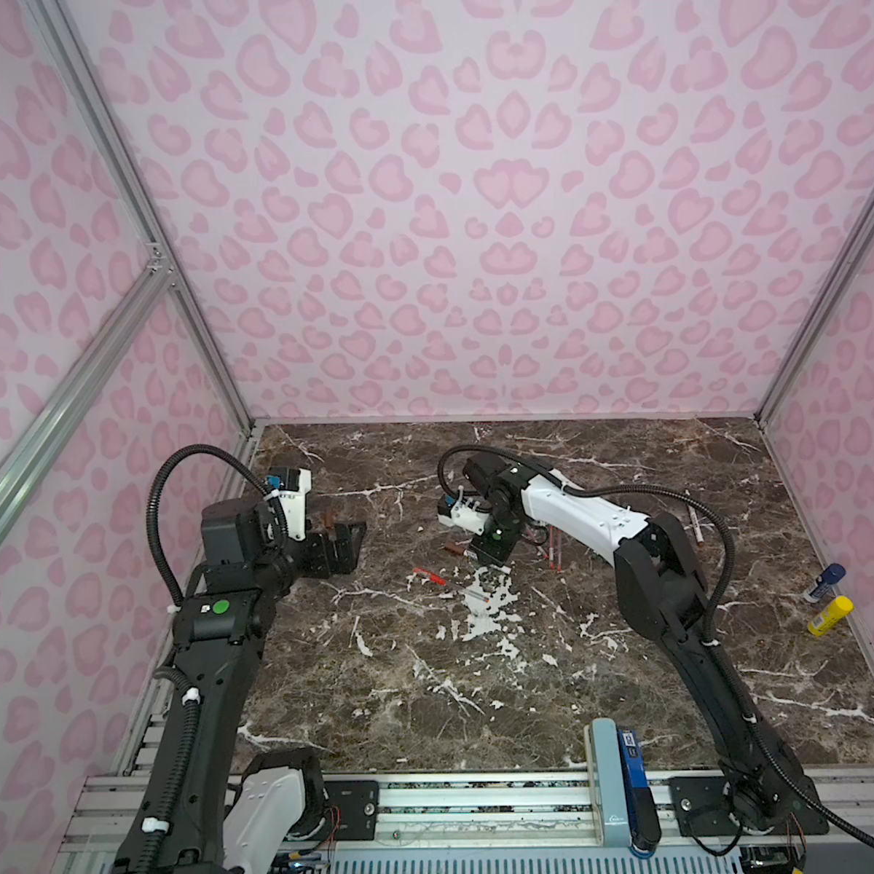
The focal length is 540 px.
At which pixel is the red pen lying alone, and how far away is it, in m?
(419, 570), 0.985 m
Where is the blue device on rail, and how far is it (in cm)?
(636, 793), 72.1 cm
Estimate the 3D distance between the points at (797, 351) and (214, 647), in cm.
114.7
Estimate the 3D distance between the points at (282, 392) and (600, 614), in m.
0.819
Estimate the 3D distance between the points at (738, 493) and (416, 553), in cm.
65.4
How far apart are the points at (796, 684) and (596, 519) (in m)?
0.490
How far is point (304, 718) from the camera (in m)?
0.835
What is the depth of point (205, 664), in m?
0.493
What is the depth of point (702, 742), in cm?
80.5
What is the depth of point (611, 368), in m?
1.175
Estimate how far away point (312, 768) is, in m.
0.673
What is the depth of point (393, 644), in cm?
90.4
